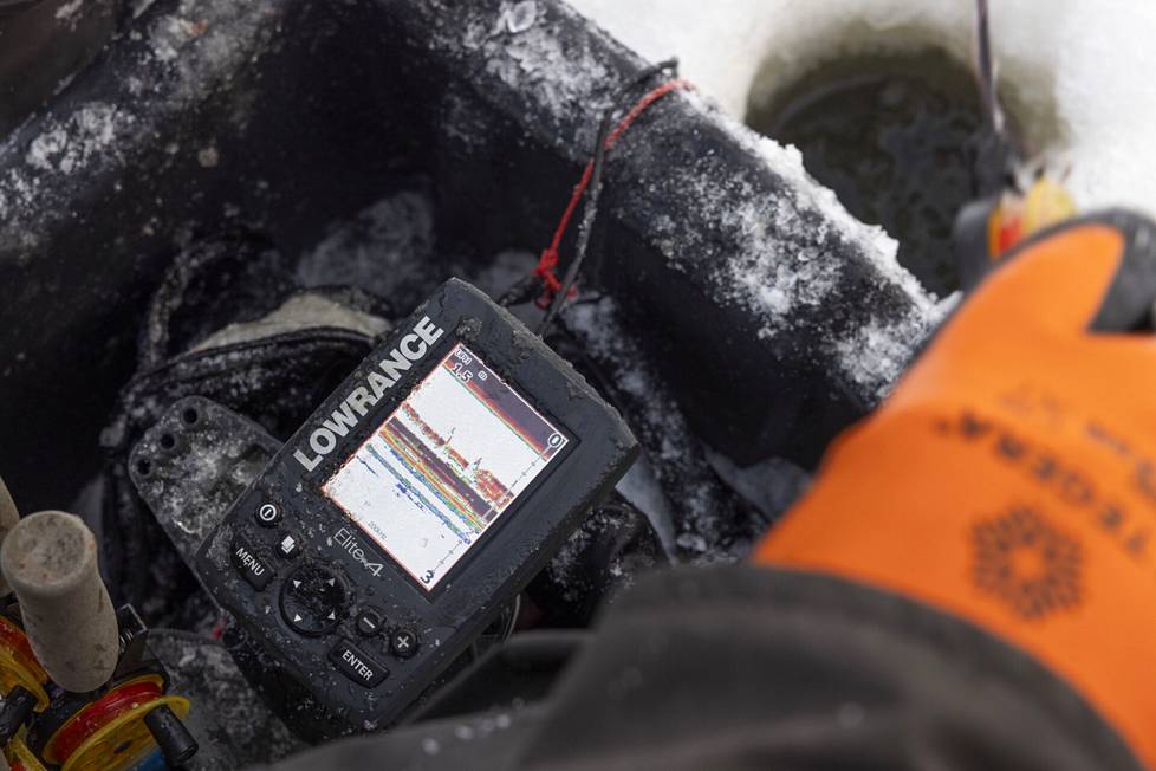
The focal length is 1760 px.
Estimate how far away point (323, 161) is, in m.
0.775
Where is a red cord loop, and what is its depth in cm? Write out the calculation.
Pixel: (580, 189)
Edge pixels: (536, 303), (668, 81)
Apparent span = sqrt((668 - 536)**2 + (303 - 81)**2) = 258 px
Physical span ~ 10.4 cm
Distance = focal length * physical span / apparent span = 1760 * 10.4 / 258 = 70.9 cm
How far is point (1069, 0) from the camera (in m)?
0.763
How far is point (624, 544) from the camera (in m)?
0.683
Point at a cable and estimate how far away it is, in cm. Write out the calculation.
Pixel: (595, 187)
Edge pixels: (538, 334), (661, 62)
Apparent span = sqrt((661 - 538)**2 + (334 - 62)**2) = 299 px
Physical span ~ 11.4 cm
Distance = focal length * physical span / apparent span = 1760 * 11.4 / 299 = 67.1 cm
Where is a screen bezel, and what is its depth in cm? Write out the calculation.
Pixel: (388, 409)
Edge pixels: (357, 532), (520, 383)
Apparent span = sqrt((520 - 357)**2 + (532 - 383)**2) = 221 px
Physical span ~ 8.0 cm
Distance = focal length * physical span / apparent span = 1760 * 8.0 / 221 = 63.7 cm
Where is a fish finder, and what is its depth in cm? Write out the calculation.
Pixel: (413, 507)
Edge pixels: (278, 667), (551, 351)
Apparent span = sqrt((551 - 278)**2 + (667 - 351)**2) = 418 px
Physical span ~ 15.0 cm
Distance = focal length * physical span / apparent span = 1760 * 15.0 / 418 = 63.2 cm
